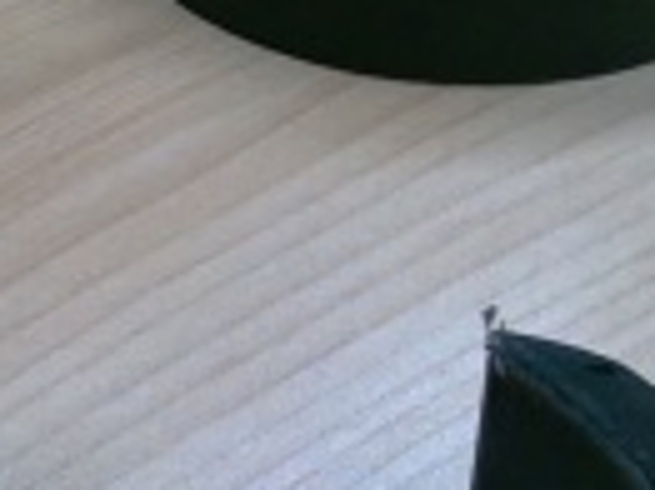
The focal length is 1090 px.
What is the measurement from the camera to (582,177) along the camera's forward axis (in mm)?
202

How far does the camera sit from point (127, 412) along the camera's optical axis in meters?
0.156

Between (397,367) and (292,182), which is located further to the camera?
(292,182)

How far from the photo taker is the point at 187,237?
18.2cm

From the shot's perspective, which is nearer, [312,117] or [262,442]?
[262,442]

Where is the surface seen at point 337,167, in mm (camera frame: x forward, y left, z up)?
(198, -1, 13)

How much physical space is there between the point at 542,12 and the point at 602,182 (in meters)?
0.032

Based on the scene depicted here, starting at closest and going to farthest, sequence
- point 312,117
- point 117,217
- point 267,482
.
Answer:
1. point 267,482
2. point 117,217
3. point 312,117

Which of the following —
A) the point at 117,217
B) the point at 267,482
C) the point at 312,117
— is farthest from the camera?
the point at 312,117

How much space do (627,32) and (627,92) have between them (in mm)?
11

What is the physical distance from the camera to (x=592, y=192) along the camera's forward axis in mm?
199

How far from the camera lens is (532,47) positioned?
0.212 meters

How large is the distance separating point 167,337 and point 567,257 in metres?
0.067

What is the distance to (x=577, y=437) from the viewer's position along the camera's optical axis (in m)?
0.089

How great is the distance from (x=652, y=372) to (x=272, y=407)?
2.23 inches

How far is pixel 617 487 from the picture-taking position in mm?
83

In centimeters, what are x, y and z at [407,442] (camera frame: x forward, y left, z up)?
(15.9, -1.1, -2.8)

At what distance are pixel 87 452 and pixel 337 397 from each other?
3.8 cm

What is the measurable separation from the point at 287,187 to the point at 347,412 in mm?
48

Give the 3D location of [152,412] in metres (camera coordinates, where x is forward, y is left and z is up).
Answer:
(0.157, 0.026, -0.025)

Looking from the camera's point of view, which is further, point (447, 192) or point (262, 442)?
point (447, 192)

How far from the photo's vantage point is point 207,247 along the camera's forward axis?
0.596ft

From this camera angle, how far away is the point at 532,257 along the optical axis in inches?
7.36
